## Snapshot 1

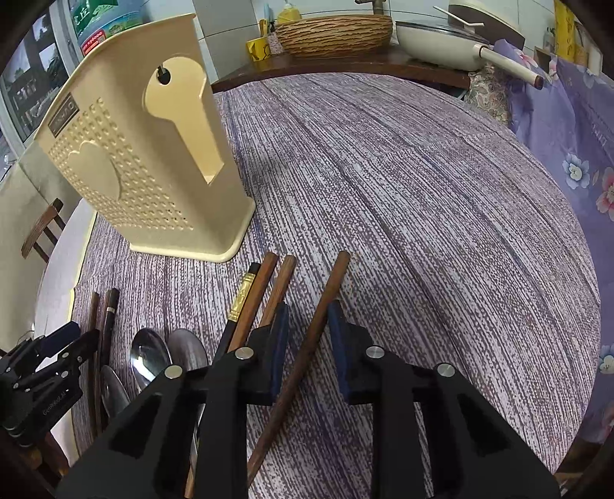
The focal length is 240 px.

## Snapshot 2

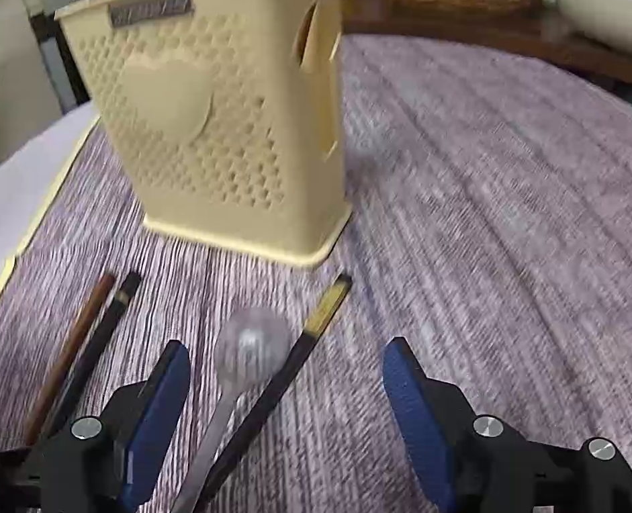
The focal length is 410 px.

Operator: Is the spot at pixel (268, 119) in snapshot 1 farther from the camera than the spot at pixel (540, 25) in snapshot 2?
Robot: nope
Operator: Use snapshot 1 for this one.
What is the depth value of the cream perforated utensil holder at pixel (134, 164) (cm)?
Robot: 8.9 centimetres
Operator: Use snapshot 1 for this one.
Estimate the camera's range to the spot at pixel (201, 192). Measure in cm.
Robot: 12.1 centimetres
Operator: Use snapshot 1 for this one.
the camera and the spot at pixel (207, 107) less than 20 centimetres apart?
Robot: yep
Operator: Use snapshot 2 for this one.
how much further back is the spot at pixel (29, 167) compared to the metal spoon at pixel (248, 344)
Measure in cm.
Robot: 18.1 centimetres
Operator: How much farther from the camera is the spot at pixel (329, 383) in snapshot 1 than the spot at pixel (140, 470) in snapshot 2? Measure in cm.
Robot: 3.6 centimetres
